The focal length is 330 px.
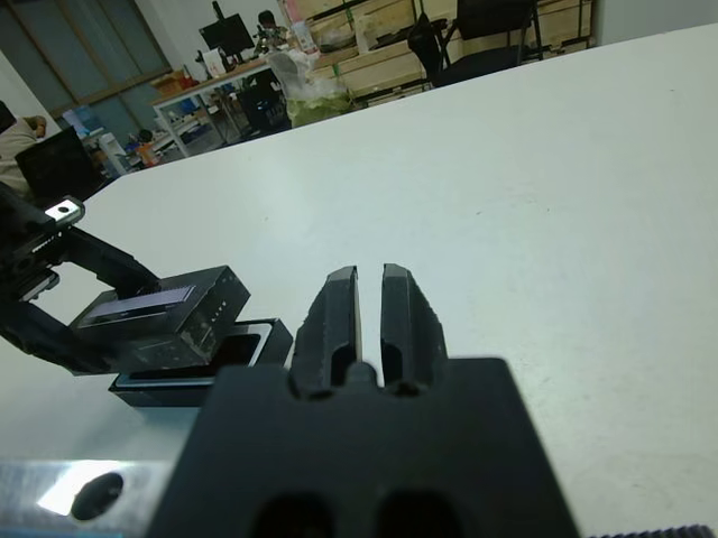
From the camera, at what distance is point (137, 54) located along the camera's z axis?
13.420 ft

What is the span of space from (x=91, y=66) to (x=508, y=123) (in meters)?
5.294

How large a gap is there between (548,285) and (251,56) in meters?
4.375

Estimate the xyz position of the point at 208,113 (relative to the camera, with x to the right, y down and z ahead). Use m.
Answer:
(-1.833, -1.960, 3.740)

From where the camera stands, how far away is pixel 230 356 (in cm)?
19.6

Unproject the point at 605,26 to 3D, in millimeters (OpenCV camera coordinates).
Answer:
(1401, -1562, 1929)

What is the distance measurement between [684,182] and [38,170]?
228.5 centimetres

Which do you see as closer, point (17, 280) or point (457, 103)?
point (17, 280)

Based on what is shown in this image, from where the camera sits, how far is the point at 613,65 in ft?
1.373

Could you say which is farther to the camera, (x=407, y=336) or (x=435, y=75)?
(x=435, y=75)

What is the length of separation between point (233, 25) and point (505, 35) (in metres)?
2.905

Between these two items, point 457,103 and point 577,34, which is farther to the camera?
point 577,34

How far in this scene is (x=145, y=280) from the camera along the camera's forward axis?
20.8cm

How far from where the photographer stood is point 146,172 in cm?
76.9

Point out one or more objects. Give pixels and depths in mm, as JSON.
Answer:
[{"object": "lid", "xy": [168, 314], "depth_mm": 177}, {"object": "box", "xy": [251, 342], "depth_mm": 199}, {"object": "seated person", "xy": [17, 140], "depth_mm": 1538}]

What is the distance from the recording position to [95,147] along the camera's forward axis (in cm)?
319.3

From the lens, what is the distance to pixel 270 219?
37.8 cm

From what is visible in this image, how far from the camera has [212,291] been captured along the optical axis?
0.608 ft
